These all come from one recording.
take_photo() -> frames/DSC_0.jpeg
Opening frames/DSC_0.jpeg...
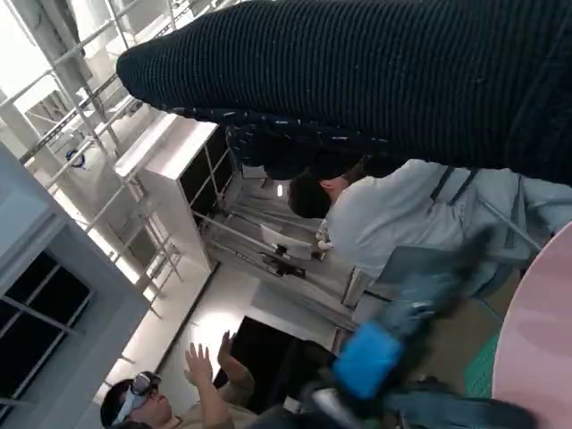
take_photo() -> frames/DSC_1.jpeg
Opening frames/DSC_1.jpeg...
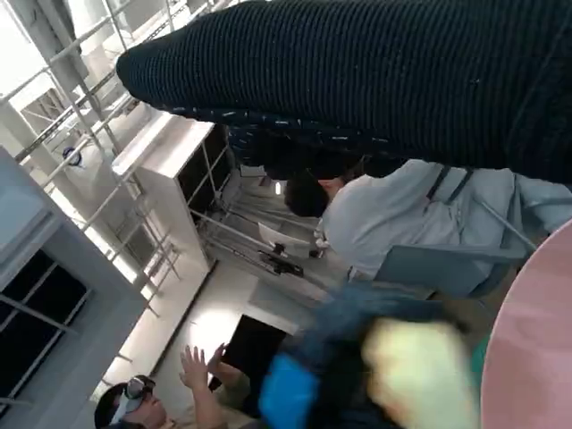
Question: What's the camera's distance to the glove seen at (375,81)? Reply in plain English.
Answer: 2.8 inches, roughly.

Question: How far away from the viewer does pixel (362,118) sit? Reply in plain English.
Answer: Approximately 2.9 inches.

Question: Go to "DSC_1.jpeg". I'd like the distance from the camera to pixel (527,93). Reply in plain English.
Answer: Roughly 2.4 inches from the viewpoint.

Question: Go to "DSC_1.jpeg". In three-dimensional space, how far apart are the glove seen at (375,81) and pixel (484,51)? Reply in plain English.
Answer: approx 0.7 inches

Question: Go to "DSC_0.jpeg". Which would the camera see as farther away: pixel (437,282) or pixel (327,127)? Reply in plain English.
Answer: Pixel (437,282) sits farther back.

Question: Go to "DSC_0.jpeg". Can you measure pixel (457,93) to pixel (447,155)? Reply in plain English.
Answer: Roughly 0.5 inches in a straight line.

